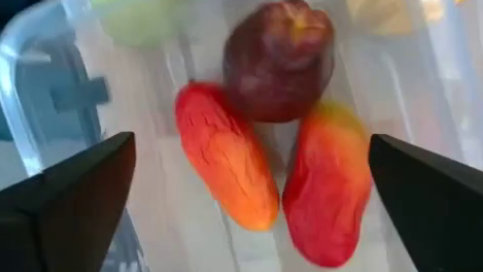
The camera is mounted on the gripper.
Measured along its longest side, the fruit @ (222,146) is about 12 cm.
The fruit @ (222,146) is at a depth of 24 cm.
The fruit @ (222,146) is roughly 5 cm across.
